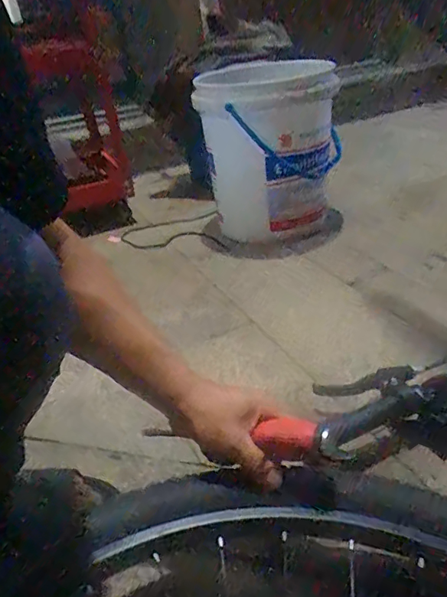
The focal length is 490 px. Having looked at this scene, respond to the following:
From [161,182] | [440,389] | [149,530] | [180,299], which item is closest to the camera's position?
[149,530]

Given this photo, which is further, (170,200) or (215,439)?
(170,200)

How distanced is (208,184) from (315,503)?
0.884 m

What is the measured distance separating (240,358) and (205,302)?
0.177m

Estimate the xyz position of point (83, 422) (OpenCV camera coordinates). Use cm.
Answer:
(-19.1, 16.9, 66.1)

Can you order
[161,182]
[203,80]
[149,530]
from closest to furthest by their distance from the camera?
[149,530] < [203,80] < [161,182]

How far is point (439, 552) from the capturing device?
39.3 centimetres

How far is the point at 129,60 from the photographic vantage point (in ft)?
4.201

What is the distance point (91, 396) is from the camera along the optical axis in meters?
0.700

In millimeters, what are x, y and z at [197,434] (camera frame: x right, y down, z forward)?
(-23, 121, 432)

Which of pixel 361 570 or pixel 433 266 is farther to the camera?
pixel 433 266

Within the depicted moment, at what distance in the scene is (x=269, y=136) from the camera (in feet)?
3.143

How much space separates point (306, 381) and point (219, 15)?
37.74 inches

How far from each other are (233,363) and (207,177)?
1.889 feet

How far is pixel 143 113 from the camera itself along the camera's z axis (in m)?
1.332

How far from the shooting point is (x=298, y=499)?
419 millimetres

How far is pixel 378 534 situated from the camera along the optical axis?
40.8 centimetres

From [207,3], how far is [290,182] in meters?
0.539

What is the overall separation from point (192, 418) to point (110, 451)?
0.238m

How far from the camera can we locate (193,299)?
0.903 metres

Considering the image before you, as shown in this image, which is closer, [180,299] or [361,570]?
[361,570]

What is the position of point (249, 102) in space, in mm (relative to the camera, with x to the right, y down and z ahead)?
(54, -415, 1033)

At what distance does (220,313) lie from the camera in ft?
2.839
